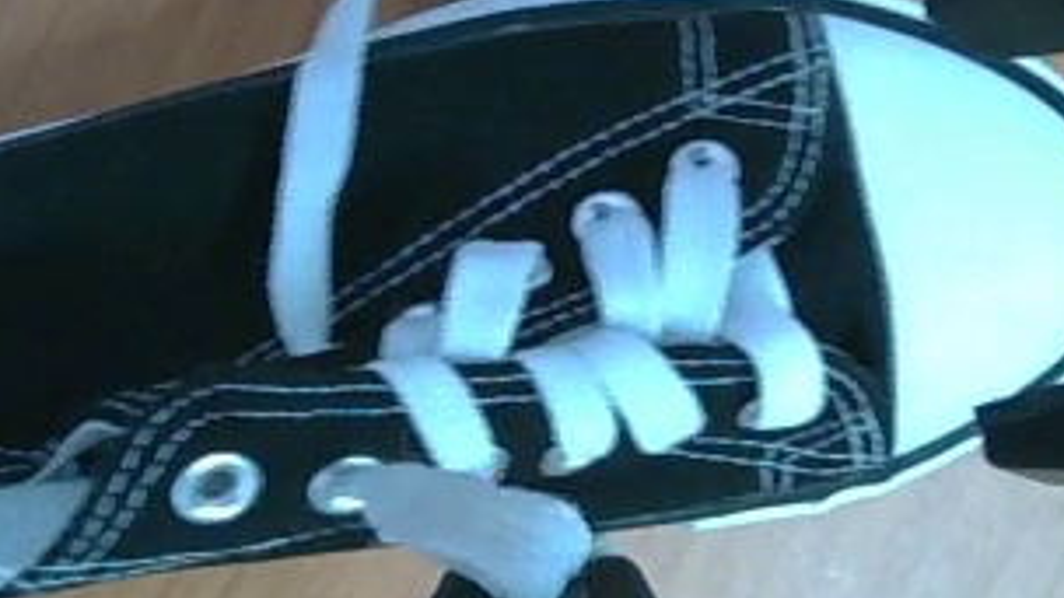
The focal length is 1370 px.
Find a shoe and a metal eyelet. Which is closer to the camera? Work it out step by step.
Shoe: pixel (694, 246), depth ≈ 19.7 cm
Metal eyelet: pixel (218, 484), depth ≈ 16.2 cm
Compare the depths: 16.2 < 19.7
Answer: metal eyelet
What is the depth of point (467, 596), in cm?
8.4
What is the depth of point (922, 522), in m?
0.252
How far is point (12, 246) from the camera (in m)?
0.191
